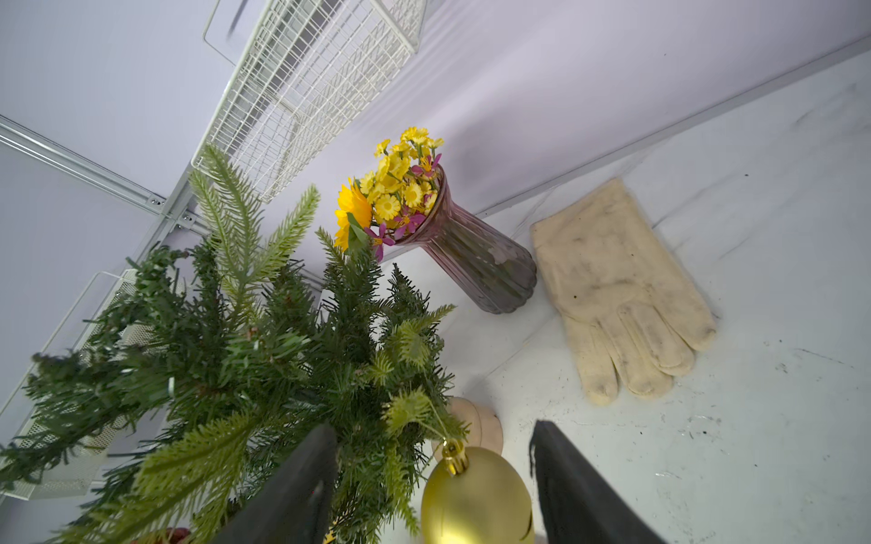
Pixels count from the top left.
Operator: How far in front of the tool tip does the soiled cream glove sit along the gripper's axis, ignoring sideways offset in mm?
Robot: 224 mm
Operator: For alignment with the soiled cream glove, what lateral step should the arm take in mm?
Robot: 215 mm right
